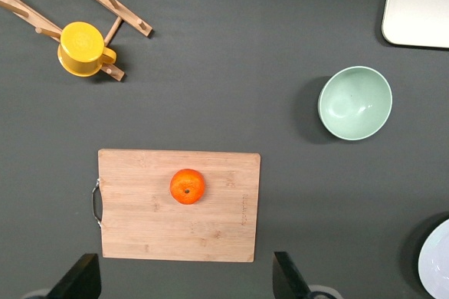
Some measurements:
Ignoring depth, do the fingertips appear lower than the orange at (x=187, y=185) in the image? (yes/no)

Yes.

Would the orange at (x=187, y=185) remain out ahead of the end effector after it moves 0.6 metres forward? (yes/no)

No

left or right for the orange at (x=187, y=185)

Left, judging by the image.

